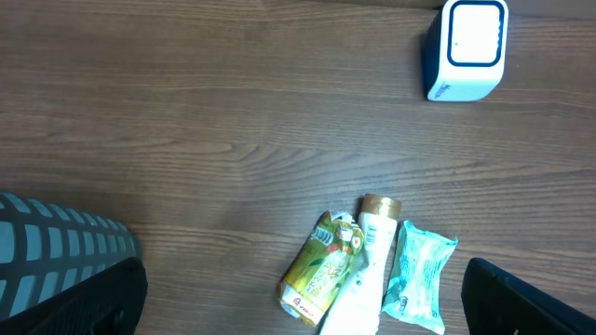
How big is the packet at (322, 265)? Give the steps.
Physical span ≈ 13.6 cm
Edges: (292, 315), (351, 218)
Span in pixels = √((351 - 292)² + (315 - 218)²) = 114 px
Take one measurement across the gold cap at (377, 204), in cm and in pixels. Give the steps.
Physical span ≈ 4.8 cm
Edges: (363, 201), (400, 210)
Span in pixels = √((400 - 363)² + (210 - 201)²) = 38 px
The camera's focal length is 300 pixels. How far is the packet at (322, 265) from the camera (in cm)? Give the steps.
Depth = focal length × physical span / span in pixels = 300 × 13.6 / 114 = 35.8 cm
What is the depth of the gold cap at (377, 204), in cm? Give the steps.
Depth = focal length × physical span / span in pixels = 300 × 4.8 / 38 = 37.9 cm
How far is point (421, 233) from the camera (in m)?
0.388
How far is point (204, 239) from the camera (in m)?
0.412
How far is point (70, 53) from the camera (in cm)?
46.9
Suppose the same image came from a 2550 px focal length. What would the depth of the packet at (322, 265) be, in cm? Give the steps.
Depth = focal length × physical span / span in pixels = 2550 × 13.6 / 114 = 304.2 cm
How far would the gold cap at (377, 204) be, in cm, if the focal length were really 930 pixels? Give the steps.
Depth = focal length × physical span / span in pixels = 930 × 4.8 / 38 = 117.5 cm
